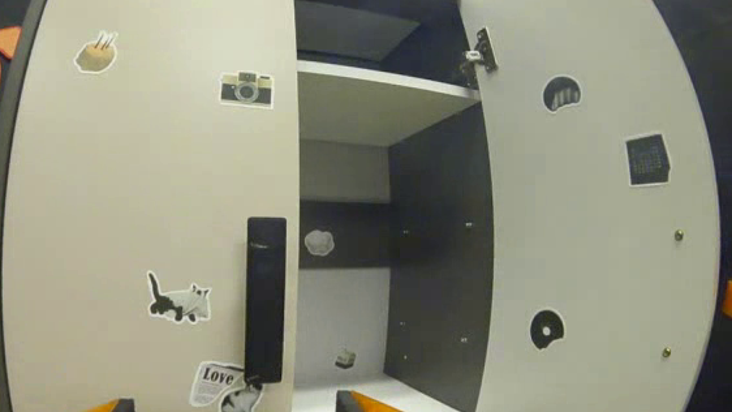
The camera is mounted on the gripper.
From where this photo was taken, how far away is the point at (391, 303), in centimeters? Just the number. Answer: 71.8
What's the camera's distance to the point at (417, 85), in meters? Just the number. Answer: 0.488
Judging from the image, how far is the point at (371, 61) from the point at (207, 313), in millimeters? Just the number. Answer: 606
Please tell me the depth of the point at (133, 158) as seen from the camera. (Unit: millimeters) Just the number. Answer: 298
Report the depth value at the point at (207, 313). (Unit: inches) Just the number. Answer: 12.3
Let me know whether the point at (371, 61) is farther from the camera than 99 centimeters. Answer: No.
